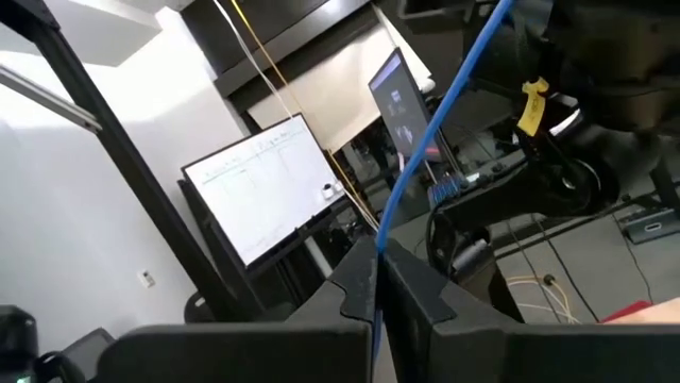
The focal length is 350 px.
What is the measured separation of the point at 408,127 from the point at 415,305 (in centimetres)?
106.9

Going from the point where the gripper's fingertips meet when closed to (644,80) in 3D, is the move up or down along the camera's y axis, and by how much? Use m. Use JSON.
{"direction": "up", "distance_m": 0.073}

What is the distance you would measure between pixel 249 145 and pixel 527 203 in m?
2.66

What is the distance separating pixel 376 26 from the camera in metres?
3.02

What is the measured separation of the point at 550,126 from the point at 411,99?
741 millimetres

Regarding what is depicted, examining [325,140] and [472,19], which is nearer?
[472,19]

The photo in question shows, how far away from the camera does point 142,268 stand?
2549mm

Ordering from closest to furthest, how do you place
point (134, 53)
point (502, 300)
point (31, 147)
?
1. point (502, 300)
2. point (31, 147)
3. point (134, 53)

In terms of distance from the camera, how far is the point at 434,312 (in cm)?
6.1

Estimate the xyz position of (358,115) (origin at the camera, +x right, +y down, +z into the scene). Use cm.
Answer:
(11.1, -71.7, 319.3)

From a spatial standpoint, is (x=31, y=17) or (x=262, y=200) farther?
(x=262, y=200)

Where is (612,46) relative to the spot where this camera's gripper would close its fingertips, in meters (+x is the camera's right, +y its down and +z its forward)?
(0.108, -0.084, 0.043)

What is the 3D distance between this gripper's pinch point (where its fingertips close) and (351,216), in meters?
3.40

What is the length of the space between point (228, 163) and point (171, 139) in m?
0.69

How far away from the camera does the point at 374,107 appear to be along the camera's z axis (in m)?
3.17

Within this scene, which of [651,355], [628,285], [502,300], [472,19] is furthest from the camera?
[628,285]

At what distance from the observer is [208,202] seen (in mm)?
2505

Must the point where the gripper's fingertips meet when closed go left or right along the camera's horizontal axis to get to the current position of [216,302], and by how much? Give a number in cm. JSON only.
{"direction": "left", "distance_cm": 24.2}

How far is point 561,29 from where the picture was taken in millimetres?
159

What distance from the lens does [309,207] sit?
2965 millimetres

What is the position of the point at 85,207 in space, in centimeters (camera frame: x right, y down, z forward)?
(-186.9, 10.9, 243.0)

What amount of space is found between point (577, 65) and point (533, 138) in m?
0.07

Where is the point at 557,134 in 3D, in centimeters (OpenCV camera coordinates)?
(14.7, -4.0, 23.7)

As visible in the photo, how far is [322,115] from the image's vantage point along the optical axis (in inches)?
126.55

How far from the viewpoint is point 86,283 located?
90.73 inches

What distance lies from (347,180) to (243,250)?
115.4cm
